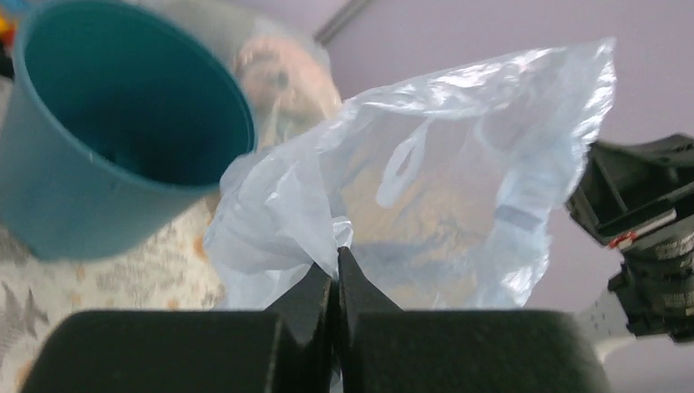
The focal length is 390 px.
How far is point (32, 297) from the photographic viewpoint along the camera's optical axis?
1.554ft

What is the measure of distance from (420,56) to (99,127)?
0.675m

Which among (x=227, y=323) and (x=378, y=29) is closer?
(x=227, y=323)

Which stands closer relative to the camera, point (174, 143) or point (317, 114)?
point (174, 143)

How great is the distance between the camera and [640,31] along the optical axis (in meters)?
0.692

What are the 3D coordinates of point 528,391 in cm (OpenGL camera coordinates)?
(1.4, -1.5, -3.0)

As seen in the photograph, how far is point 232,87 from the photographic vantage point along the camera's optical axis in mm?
513

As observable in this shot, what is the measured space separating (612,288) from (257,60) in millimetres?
583

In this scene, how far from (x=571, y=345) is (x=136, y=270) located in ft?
2.131

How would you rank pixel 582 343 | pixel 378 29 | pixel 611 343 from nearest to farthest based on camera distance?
pixel 582 343 → pixel 611 343 → pixel 378 29

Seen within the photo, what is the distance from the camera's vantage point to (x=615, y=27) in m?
0.711

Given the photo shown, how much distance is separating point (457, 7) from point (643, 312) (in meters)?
0.713

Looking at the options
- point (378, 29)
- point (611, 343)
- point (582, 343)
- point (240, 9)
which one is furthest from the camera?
point (378, 29)

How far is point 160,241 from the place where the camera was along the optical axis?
630 mm

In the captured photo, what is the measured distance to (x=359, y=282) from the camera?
104 mm

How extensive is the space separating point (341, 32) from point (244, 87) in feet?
1.599

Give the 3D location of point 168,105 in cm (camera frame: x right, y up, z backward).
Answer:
(-25.2, 12.8, -55.0)

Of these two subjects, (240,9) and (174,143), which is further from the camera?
(240,9)

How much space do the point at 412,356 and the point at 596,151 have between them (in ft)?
1.019

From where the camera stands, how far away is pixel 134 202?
1.244 ft

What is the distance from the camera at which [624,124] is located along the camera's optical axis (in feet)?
2.342

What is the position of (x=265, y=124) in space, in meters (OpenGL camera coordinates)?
(-0.133, 0.118, -0.642)

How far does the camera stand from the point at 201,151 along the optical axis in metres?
0.546
